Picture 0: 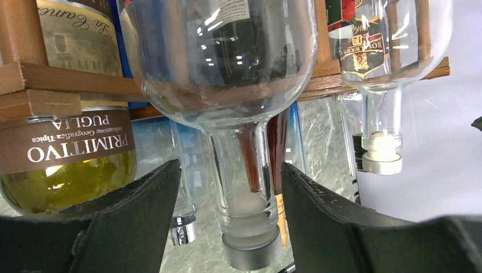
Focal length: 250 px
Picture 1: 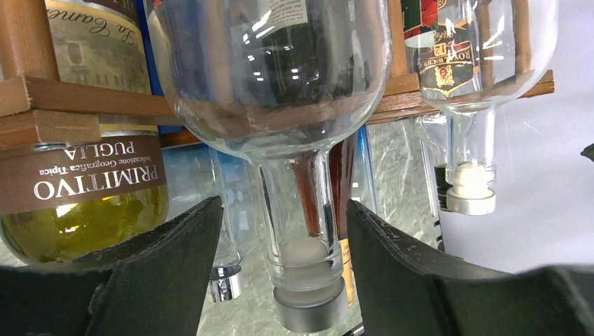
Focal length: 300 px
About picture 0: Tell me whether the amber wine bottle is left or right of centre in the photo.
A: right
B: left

B

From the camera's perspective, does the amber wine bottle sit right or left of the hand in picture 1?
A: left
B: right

A

